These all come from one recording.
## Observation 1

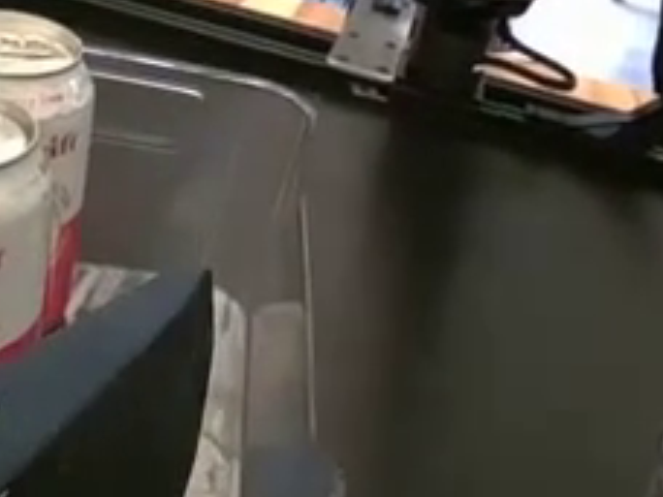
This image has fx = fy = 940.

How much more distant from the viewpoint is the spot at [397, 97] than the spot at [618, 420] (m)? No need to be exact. 0.23 metres
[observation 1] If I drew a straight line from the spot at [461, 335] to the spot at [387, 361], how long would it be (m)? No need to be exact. 0.05 metres
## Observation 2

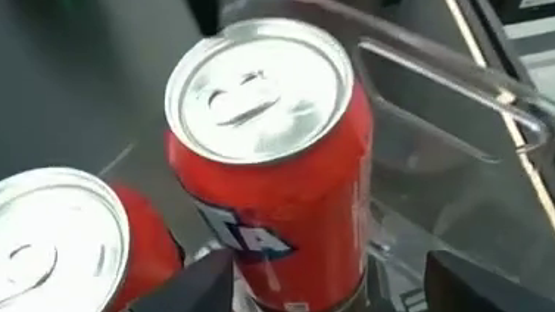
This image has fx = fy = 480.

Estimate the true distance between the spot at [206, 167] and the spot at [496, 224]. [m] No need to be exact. 0.17 metres
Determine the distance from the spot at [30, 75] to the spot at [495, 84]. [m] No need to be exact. 0.31 metres
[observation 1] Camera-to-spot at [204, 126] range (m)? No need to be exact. 0.43 metres
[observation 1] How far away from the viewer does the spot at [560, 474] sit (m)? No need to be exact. 0.42 metres
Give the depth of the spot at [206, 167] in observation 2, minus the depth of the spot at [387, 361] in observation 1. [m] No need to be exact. -0.33 metres
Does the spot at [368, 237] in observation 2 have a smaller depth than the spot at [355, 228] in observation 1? yes
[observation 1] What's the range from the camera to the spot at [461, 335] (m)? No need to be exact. 0.48 metres
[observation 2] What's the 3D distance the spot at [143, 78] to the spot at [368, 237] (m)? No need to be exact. 0.19 metres
